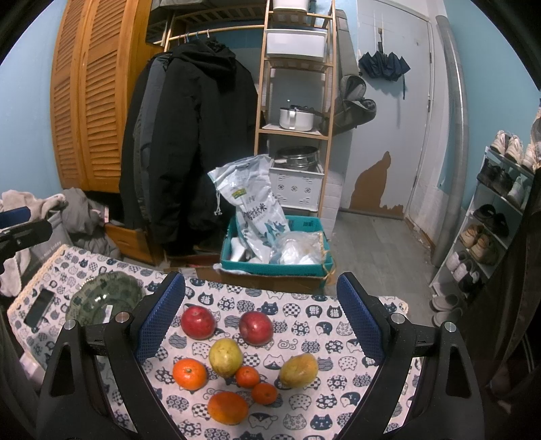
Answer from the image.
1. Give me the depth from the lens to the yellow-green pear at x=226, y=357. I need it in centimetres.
About 30.2 centimetres.
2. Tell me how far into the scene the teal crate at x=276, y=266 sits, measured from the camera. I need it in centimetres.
About 61.4 centimetres.
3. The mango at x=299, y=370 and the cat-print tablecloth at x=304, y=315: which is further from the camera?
The cat-print tablecloth.
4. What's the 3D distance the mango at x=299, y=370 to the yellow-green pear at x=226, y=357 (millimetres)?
About 128 millimetres.
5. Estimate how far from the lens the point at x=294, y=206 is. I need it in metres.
About 0.863 metres.
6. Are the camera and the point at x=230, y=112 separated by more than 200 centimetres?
No.
